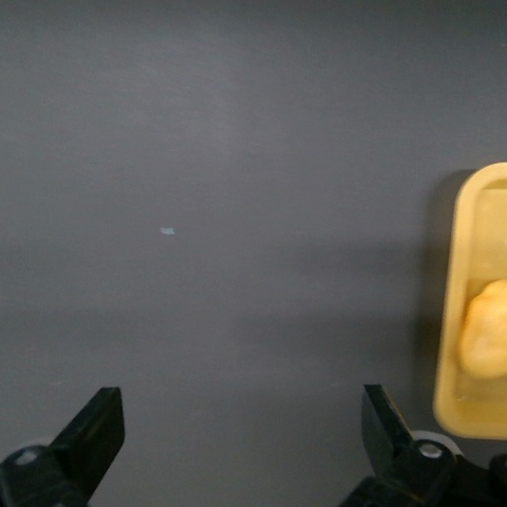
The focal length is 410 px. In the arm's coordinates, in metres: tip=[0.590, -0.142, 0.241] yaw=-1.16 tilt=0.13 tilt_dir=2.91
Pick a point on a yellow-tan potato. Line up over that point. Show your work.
Yellow-tan potato: pixel (506, 317)
Spot straight below the gripper: (277, 274)
Gap right in the image ≈ 0.194 m
Gap up in the image ≈ -0.025 m
Image right, in the arm's axes = (cos(yaw), sin(yaw)) = (cos(-1.16), sin(-1.16)) = (0.399, -0.917)
Image up, in the arm's axes = (-sin(yaw), cos(yaw)) = (0.917, 0.399)
Move = gap right × image right + gap up × image up = 0.194 × (0.399, -0.917) + (-0.025) × (0.917, 0.399) = (0.054, -0.188) m
Goal = tip + move = (0.590, -0.142) + (0.054, -0.188) = (0.644, -0.330) m
Distance to move = √(0.054² + (-0.188)²) = 0.196 m
Lined up before moving (within 0.02 m)? 0.196 ≥ 0.02, so no
